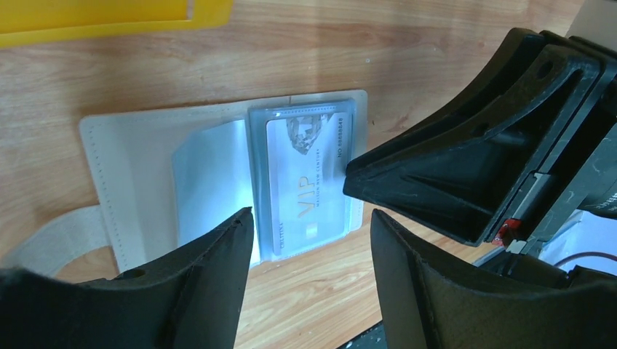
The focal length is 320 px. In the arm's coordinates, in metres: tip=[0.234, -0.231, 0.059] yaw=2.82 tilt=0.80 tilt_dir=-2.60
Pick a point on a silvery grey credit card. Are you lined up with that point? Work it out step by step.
Silvery grey credit card: pixel (307, 137)
Where the gripper would land, going straight down: (271, 188)
Gap right in the image: about 0.021 m
Gap up in the image: about 0.028 m
Image right, in the arm's axes = (cos(yaw), sin(yaw)) = (cos(2.82), sin(2.82)) = (-0.949, 0.316)
Image up, in the arm's axes = (-sin(yaw), cos(yaw)) = (-0.316, -0.949)
Move = gap right * image right + gap up * image up = 0.021 * (-0.949, 0.316) + 0.028 * (-0.316, -0.949) = (-0.029, -0.020) m
Goal = tip + move = (0.234, -0.231) + (-0.029, -0.020) = (0.205, -0.251) m
Distance to move = sqrt((-0.029)^2 + (-0.020)^2) = 0.035 m
Lined up (within 0.02 m)? 0.035 >= 0.02, so no
